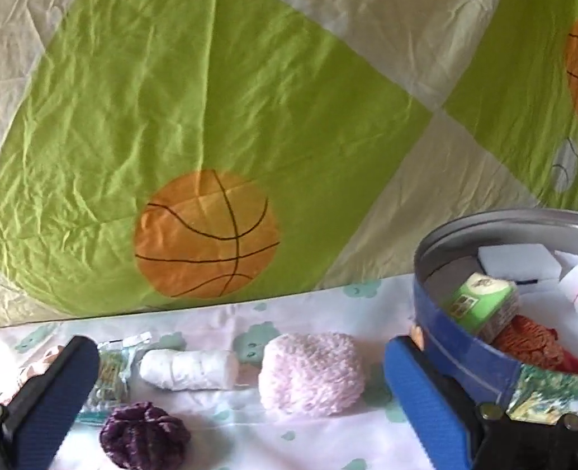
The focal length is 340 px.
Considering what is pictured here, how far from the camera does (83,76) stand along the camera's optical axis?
0.25m

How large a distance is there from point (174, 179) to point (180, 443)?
8.63 inches

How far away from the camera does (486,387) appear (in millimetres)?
154

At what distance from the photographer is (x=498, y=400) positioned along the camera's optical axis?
14.7 centimetres

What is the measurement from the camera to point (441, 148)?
326mm

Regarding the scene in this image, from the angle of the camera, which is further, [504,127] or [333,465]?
[504,127]

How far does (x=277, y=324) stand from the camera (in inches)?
13.00

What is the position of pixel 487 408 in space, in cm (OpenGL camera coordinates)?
(5.4, -4.4, -7.0)

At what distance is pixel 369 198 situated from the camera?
34.0 centimetres

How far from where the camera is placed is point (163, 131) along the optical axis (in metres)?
0.28

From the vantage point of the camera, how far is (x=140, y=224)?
0.31 metres

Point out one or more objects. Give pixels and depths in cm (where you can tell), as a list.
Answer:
- white roll (189, 369): 24.3 cm
- red pouch (530, 343)
- green packet (483, 304): 20.3 cm
- small clear packet (109, 377)
- white sponge (519, 264): 28.8 cm
- purple knitted ball (145, 438): 17.0 cm

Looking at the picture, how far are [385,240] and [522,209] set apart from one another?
17.3 cm

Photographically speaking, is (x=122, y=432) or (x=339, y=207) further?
(x=339, y=207)

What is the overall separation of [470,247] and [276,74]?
265 millimetres

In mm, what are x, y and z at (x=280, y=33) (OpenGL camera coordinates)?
(-2, 172, -256)

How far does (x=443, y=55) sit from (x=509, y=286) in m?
0.22

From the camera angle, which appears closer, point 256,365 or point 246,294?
point 256,365
